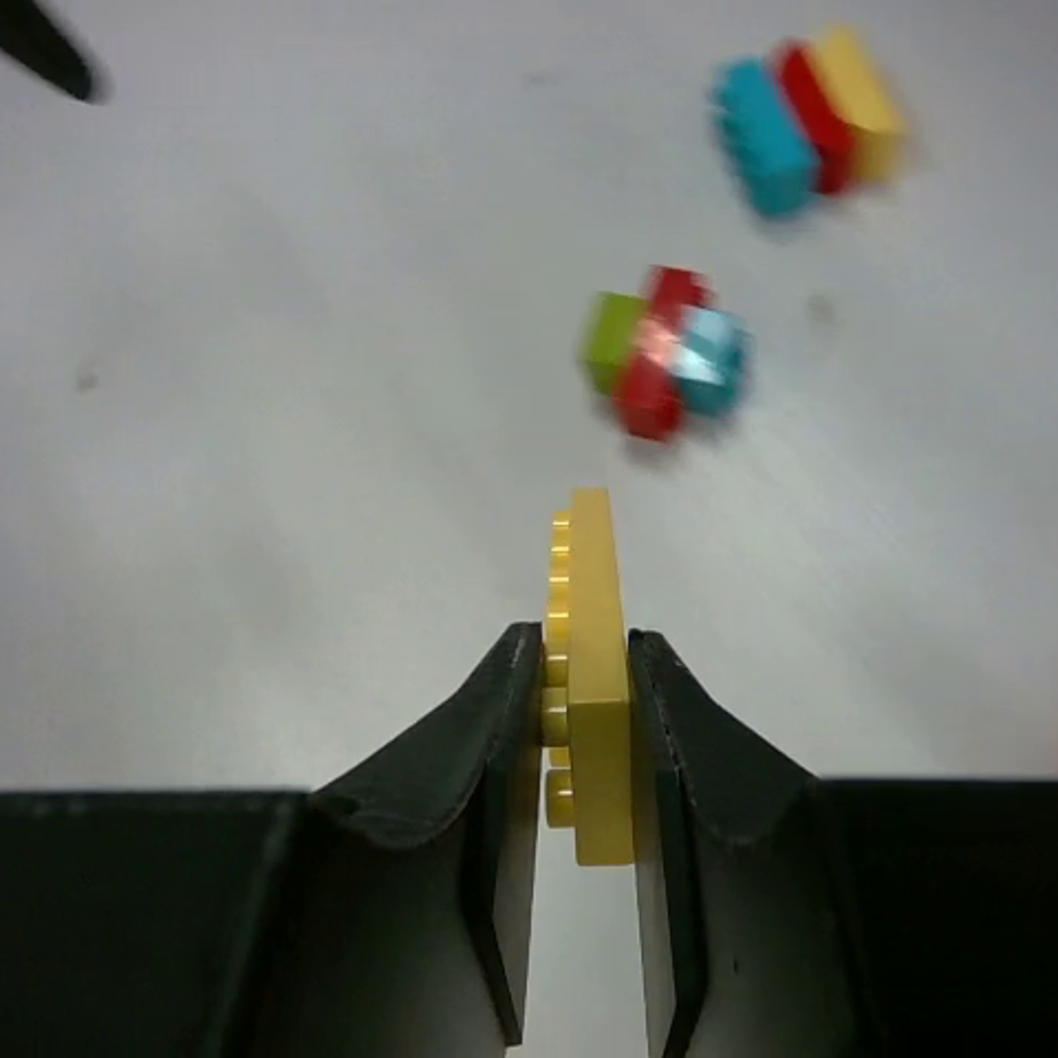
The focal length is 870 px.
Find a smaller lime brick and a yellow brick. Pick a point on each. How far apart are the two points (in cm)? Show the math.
Smaller lime brick: at (616, 318), depth ≈ 34.9 cm
Yellow brick: at (849, 76), depth ≈ 36.4 cm
Gap in the image plane ≈ 14.6 cm
Depth gap = 36.4 - 34.9 = 1.5 cm
Straight-line distance = √(gap in the image plane² + depth gap²) = √(14.6² + 1.5²) = 14.7 cm
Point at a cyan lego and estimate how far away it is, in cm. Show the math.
Position in the image: (761, 137)
Edge pixels: (726, 65), (798, 208)
Apparent span = √((798 - 726)² + (208 - 65)²) = 160 px
Physical span ≈ 7.1 cm
Distance from the camera = focal length × physical span / apparent span = 870 × 7.1 / 160 = 38.6 cm
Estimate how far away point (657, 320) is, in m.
0.345
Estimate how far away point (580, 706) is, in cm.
12.5
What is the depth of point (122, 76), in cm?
49.2
